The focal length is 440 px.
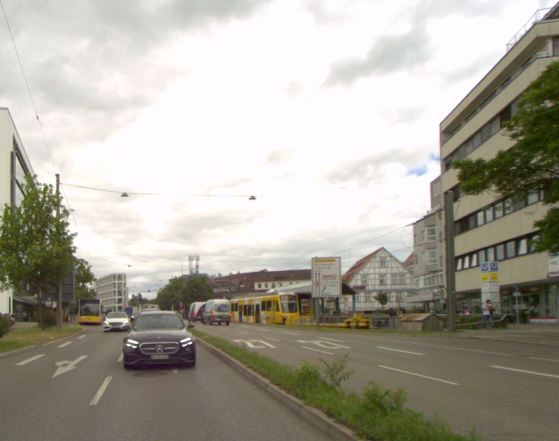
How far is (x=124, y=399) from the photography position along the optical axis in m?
7.32

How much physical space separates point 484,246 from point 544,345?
98.9 ft

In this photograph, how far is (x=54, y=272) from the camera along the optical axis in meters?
26.3

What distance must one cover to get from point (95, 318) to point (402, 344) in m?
35.2

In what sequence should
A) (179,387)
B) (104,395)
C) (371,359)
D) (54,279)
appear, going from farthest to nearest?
(54,279), (371,359), (179,387), (104,395)

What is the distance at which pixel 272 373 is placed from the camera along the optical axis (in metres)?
8.70

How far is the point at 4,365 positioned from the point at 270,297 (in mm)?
38371

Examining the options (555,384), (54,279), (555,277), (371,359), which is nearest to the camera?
(555,384)

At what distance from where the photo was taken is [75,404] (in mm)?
6797

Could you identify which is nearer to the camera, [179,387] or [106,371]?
[179,387]

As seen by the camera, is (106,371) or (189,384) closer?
(189,384)

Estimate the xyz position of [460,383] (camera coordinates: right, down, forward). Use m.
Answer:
(3.77, 3.57, 10.39)

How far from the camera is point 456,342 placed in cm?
2152

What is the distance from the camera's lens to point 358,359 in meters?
14.5

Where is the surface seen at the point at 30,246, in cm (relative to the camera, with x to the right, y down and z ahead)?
(-1689, 137, 2722)

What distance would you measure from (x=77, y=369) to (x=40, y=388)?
2996 millimetres

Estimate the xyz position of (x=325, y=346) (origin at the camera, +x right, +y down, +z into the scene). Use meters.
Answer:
(1.71, 5.12, 18.37)

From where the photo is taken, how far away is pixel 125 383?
892 cm

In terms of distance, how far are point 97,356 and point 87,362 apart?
1.65m

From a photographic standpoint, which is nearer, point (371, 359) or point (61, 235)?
point (371, 359)

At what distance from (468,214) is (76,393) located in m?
50.0

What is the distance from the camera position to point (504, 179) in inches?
892

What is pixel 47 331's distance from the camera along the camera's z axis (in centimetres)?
2499
